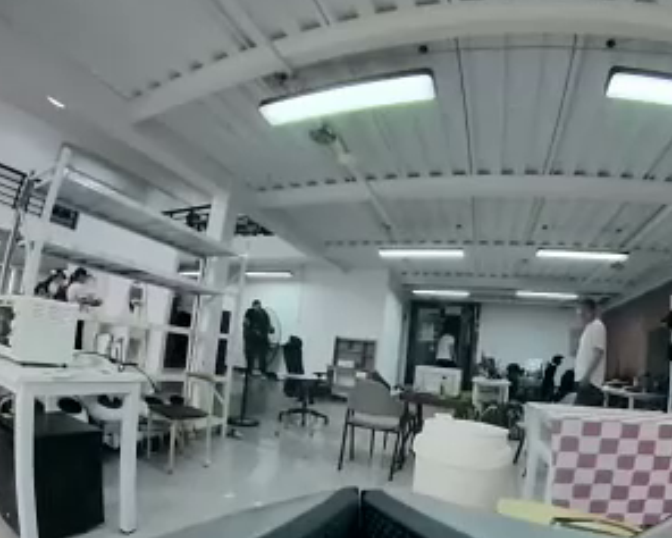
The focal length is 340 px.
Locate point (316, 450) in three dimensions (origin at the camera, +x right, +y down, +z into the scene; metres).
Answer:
(-0.192, 1.673, 2.883)

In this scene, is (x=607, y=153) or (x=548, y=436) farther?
(x=607, y=153)

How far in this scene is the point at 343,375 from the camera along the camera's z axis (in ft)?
17.434

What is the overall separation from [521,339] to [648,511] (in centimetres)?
394.3

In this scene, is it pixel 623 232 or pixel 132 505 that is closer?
pixel 132 505

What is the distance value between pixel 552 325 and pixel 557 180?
2528 millimetres

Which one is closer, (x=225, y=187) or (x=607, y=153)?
(x=607, y=153)

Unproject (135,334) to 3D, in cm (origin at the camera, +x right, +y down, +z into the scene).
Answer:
(-304.3, 91.7, 472.2)

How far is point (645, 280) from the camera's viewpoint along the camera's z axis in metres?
4.257

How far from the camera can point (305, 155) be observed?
3410 mm

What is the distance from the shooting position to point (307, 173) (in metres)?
3.763

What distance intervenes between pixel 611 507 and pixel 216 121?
378.5cm

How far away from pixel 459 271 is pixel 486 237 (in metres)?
0.633

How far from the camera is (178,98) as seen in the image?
2.380 meters

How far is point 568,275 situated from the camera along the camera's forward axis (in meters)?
4.551

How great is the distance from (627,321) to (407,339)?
12.428 feet

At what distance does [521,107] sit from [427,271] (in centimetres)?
300.0

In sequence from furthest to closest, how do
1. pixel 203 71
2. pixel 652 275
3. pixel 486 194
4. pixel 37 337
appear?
pixel 652 275
pixel 486 194
pixel 203 71
pixel 37 337

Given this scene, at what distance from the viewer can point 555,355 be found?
14.398 ft

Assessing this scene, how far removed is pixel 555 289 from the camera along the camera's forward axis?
15.023 ft

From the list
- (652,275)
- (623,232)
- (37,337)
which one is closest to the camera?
(37,337)

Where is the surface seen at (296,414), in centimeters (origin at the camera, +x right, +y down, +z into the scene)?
(-54.5, 192.0, 426.9)

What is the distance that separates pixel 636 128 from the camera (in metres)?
2.095
